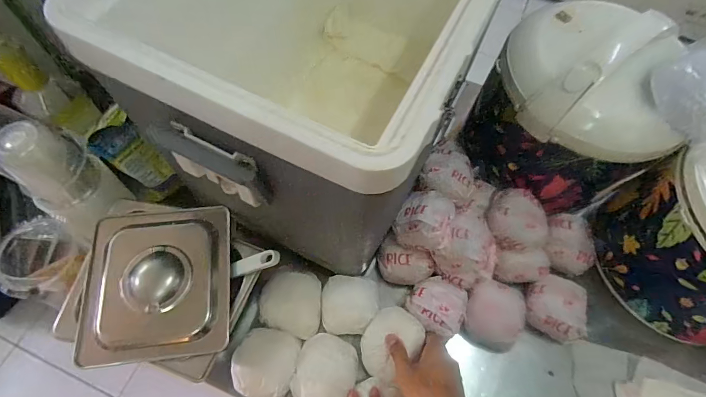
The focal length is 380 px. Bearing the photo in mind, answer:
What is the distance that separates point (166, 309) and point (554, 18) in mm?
602

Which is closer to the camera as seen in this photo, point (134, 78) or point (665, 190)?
point (134, 78)

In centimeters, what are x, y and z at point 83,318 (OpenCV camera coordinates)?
(-30.0, 13.3, 42.7)

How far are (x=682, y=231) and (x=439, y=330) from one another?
302 mm

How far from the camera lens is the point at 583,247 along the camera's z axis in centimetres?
56.0

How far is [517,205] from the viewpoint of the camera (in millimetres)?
538

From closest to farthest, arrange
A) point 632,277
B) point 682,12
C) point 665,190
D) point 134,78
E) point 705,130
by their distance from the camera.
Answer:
point 134,78
point 705,130
point 665,190
point 632,277
point 682,12

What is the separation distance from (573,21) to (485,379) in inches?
19.51

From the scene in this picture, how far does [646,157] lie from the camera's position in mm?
433

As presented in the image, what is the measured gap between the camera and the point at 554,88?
1.453 feet

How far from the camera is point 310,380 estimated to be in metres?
0.470

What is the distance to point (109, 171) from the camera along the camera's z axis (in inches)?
20.95

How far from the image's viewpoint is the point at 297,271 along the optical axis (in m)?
0.539

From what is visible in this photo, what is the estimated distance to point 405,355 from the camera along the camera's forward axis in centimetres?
46.2

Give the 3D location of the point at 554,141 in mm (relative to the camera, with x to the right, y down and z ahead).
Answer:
(244, -69, 465)

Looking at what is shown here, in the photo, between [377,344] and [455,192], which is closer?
[377,344]

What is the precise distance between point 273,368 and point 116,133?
36.1cm

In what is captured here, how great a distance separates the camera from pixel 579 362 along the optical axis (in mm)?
530

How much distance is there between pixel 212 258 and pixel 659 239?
21.37 inches

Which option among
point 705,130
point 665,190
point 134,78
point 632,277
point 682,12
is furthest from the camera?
point 682,12

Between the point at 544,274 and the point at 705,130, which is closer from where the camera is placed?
the point at 705,130

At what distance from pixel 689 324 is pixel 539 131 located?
1.031 ft

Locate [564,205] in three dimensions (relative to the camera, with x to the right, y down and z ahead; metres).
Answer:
(0.311, 0.010, 0.565)
